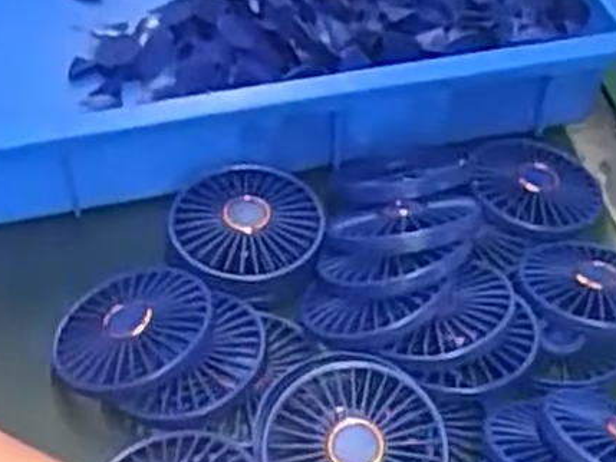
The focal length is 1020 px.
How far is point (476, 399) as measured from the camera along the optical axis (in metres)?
0.522

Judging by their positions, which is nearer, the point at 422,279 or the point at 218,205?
the point at 422,279

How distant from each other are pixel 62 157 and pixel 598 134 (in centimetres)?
34.3

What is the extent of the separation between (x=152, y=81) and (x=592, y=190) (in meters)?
0.301

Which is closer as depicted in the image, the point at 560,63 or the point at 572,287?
the point at 572,287

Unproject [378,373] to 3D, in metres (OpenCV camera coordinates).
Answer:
(0.035, 0.071, 0.504)

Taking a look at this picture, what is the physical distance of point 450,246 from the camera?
0.548m

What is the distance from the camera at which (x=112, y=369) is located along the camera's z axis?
21.01 inches

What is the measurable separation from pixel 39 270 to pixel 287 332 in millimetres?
158

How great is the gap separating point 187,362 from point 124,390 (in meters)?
0.035

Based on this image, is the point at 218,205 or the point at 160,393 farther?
the point at 218,205

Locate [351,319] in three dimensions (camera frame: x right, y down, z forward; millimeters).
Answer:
(23, 48, 548)

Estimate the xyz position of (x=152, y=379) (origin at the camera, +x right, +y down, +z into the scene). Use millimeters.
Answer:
(-79, 76, 521)

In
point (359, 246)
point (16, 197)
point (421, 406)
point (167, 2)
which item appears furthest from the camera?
point (167, 2)

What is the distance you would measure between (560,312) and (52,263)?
298 millimetres

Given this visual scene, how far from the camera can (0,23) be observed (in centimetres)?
77.6

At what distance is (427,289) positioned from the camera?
0.534 m

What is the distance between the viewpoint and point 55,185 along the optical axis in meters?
0.614

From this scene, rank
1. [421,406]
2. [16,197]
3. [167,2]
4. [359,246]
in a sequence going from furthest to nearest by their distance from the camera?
1. [167,2]
2. [16,197]
3. [359,246]
4. [421,406]

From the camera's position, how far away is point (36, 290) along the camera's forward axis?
0.605 m

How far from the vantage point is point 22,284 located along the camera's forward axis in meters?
0.608

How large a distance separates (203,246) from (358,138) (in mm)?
128

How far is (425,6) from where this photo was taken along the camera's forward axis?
689mm
